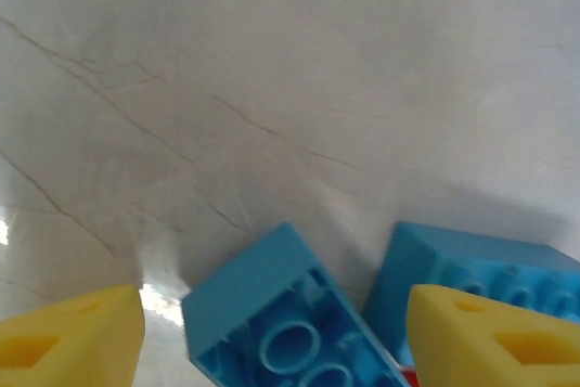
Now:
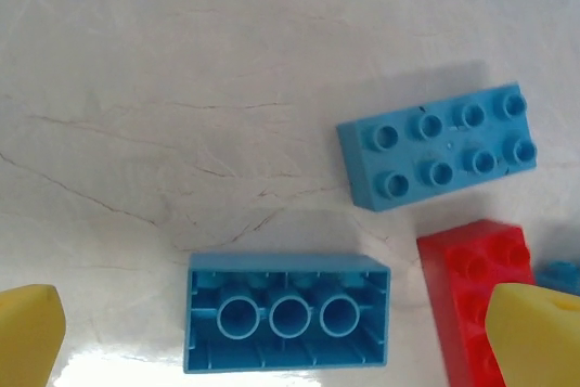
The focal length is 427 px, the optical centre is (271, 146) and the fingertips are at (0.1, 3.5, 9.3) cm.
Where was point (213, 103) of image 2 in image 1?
[273, 127]
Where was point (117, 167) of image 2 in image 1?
[96, 153]
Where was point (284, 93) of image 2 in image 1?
[366, 156]
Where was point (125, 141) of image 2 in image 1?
[125, 122]
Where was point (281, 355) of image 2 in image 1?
out of view
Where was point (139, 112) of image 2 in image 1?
[167, 88]
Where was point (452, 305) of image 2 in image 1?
out of view
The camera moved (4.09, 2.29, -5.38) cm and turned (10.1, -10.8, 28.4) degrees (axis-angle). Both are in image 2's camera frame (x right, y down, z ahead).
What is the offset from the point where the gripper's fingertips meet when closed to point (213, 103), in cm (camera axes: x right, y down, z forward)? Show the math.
In image 1: (273, 127)
Lens distortion: small
Without the rotation = (273, 127) rotated by (-10.1, 10.8, -28.4) degrees = (361, 181)
Disparity in x = 361 - 213 = 148 px
Pixels from centre = 361 - 271 = 90 px
Depth = (focal length * move right - pixels from centre * move ahead) / disparity = (427 * 4.09 - 90 * (-5.38)) / 148 = (1746.43 - (-484.2)) / 148 = 2230.63 / 148 = 15.1 cm
Right of the camera = (x - centre x) * depth / focal length = (213 - 271) * 15.1 / 427 = -2.1 cm
Down from the camera = (y - centre y) * depth / focal length = (103 - 146) * 15.1 / 427 = -1.5 cm
From the fingertips = (right, down, depth) - fingertips = (-2.1, -1.5, 15.1) - (0.1, 3.5, 9.3) = (-2.2, -5.0, 5.8) cm
If I closed now, would that point be between the fingertips? no
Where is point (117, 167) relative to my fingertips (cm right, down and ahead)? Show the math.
In image 1: (96, 153)
Lens distortion: small
Without the rotation = (96, 153) rotated by (-10.1, 10.8, -28.4) degrees = (219, 286)
Disparity in y = 286 - 167 = 119 px
Pixels from centre = 286 - 146 = 140 px
Depth = (focal length * move down - pixels from centre * move ahead) / disparity = (427 * 2.29 - 140 * (-5.38)) / 119 = (977.83 - (-753.2)) / 119 = 1731.03 / 119 = 14.5 cm
Right of the camera = (x - centre x) * depth / focal length = (117 - 271) * 14.5 / 427 = -5.2 cm
Down from the camera = (y - centre y) * depth / focal length = (167 - 146) * 14.5 / 427 = 0.7 cm
From the fingertips = (right, down, depth) - fingertips = (-5.2, 0.7, 14.5) - (0.1, 3.5, 9.3) = (-5.3, -2.8, 5.2) cm
If I closed now, would that point be between the fingertips? no
